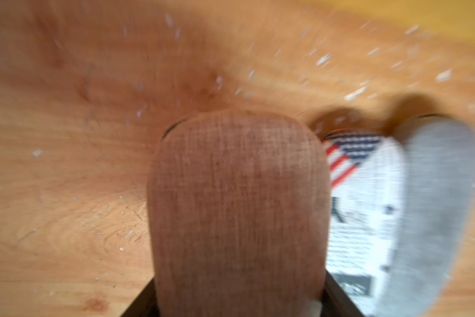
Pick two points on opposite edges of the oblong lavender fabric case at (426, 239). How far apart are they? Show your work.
True span ~ 14.7 cm
Opposite edges: (418, 315), (439, 116)
Span in the image = sqrt((439 - 418)**2 + (315 - 116)**2) = 200 px
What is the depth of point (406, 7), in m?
0.13
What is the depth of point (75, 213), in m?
0.13
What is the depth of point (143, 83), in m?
0.12
